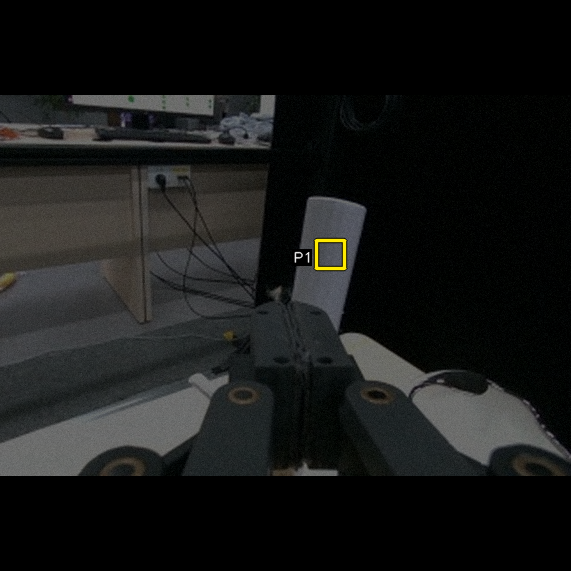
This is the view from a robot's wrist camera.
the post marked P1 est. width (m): 0.019
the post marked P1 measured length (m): 0.034
